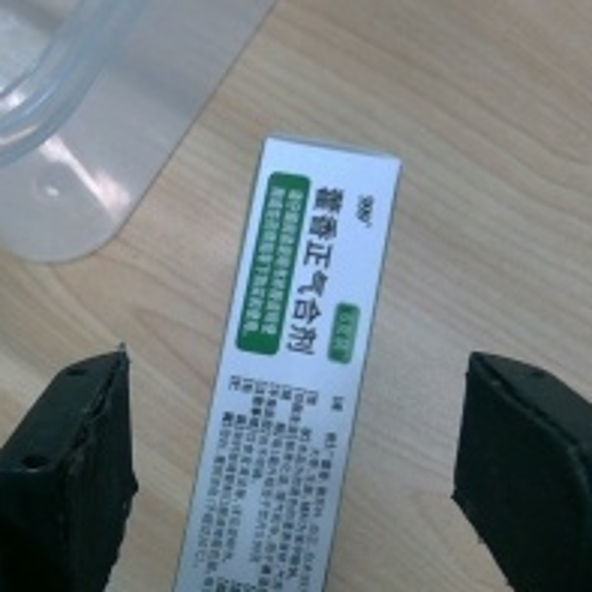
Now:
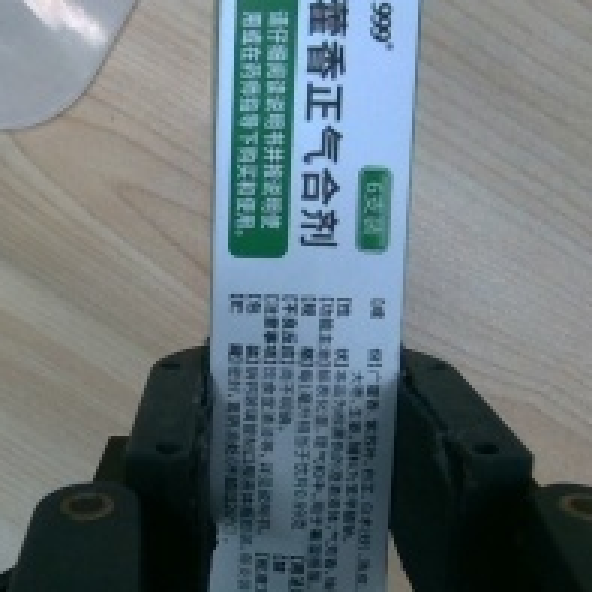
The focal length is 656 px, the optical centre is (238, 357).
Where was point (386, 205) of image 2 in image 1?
[353, 331]
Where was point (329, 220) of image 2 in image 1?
[310, 334]
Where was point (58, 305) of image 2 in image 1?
hidden
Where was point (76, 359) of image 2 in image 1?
hidden
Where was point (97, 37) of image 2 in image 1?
[127, 195]
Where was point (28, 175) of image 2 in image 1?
[56, 302]
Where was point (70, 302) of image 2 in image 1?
hidden
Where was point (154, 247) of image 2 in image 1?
[160, 366]
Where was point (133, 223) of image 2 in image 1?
[143, 345]
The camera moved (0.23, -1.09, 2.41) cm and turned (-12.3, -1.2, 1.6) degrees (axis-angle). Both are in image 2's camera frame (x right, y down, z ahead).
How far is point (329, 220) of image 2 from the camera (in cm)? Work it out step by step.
Match in image 1: (310, 334)
Lens distortion: small
With the camera's turn undone = (310, 334) rotated by (12.3, 1.2, -1.6) degrees = (324, 187)
Disparity in y = 187 − 220 = -33 px
Pixels from centre = 187 − 357 = -170 px
Depth = (focal length × move down − pixels from centre × move ahead) / disparity = (656 × (-1.09) − (-170) × 2.41) / (-33) = (-715.04 − (-409.7)) / (-33) = -305.34 / (-33) = 9.3 cm
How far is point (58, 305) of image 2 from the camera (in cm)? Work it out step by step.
Match in image 1: hidden, so can't triangulate
Estimated depth ≈ 18.6 cm
